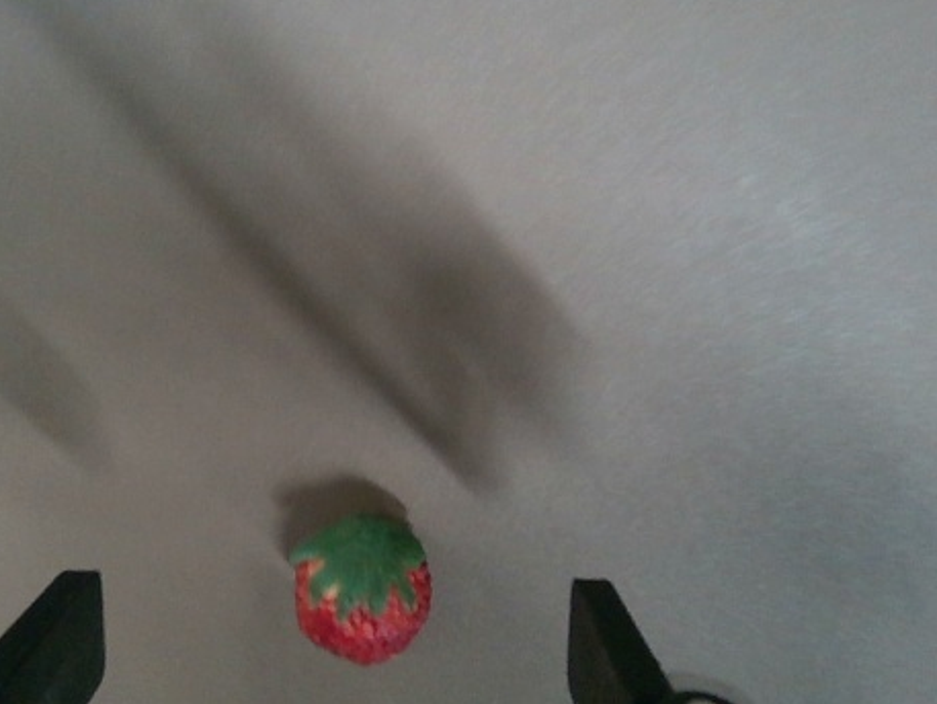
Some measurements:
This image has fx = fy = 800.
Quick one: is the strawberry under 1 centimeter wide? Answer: No
